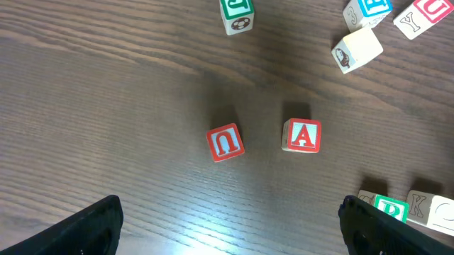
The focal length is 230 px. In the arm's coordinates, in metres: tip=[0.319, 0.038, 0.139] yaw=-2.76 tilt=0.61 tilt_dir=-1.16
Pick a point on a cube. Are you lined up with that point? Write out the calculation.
Cube: pixel (242, 18)
Where the gripper would land if lowered straight down: (230, 181)
Offset right in the image ≈ 0.011 m
Offset up in the image ≈ 0.165 m
Image right, in the arm's axes = (cos(yaw), sin(yaw)) = (cos(-2.76), sin(-2.76)) = (-0.928, -0.372)
Image up, in the arm's axes = (-sin(yaw), cos(yaw)) = (0.372, -0.928)
Move = offset right * image right + offset up * image up = 0.011 * (-0.928, -0.372) + 0.165 * (0.372, -0.928) = (0.051, -0.157) m
Target = tip + move = (0.319, 0.038) + (0.051, -0.157) = (0.370, -0.119) m
Length of the move = sqrt(0.051^2 + (-0.157)^2) = 0.165 m
Lined up (within 0.02 m)? 0.165 >= 0.02, so no
